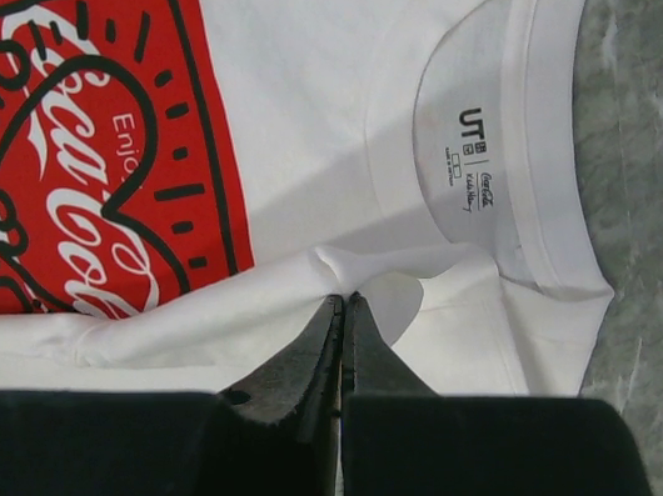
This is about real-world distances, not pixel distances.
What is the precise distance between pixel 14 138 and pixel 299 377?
0.306 meters

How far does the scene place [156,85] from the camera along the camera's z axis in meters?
0.270

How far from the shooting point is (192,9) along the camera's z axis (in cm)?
25.4

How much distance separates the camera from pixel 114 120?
0.283 meters

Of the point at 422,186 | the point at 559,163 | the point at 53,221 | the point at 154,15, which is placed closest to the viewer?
the point at 559,163

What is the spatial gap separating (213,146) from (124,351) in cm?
12.8

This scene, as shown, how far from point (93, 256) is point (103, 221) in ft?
0.083

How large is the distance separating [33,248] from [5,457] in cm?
33.8

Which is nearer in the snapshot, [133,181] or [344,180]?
[344,180]

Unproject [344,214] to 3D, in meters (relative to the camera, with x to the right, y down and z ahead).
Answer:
(0.007, -0.017, 0.255)

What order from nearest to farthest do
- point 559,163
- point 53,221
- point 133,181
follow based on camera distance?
point 559,163
point 133,181
point 53,221

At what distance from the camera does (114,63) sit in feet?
0.902

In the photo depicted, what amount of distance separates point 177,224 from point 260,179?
0.060m

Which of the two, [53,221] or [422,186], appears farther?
[53,221]

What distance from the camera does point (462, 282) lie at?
0.768 feet

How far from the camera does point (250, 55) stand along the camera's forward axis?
25.0 cm

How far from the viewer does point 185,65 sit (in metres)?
0.262

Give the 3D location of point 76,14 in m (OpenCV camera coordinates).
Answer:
(-0.139, -0.128, 0.275)

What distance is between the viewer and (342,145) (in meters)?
0.246

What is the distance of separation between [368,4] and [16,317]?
29.8 cm

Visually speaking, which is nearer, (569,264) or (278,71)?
(569,264)

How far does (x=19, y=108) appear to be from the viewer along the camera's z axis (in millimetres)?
303

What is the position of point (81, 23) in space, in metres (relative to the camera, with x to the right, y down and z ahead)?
(-0.136, -0.123, 0.276)
